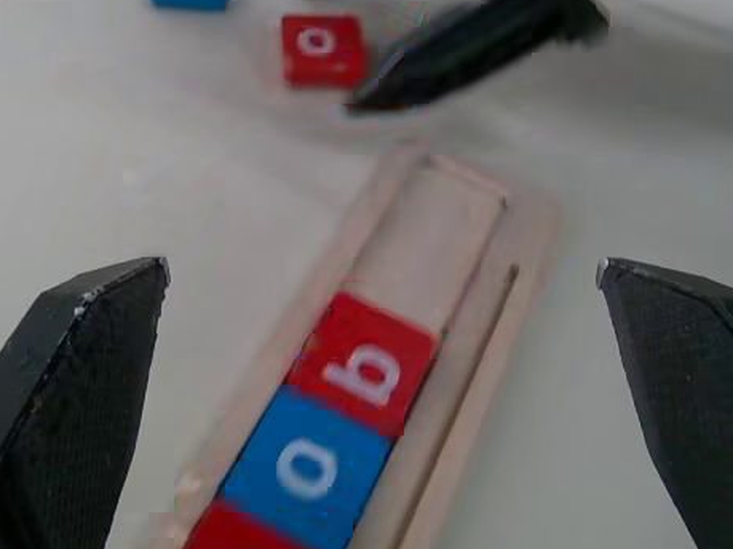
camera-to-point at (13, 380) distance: 6.3 centimeters
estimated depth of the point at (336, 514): 14.6 centimeters
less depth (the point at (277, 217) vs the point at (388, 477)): the point at (388, 477)
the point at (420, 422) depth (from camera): 16.4 centimeters
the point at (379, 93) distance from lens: 20.4 centimeters
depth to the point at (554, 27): 19.2 centimeters
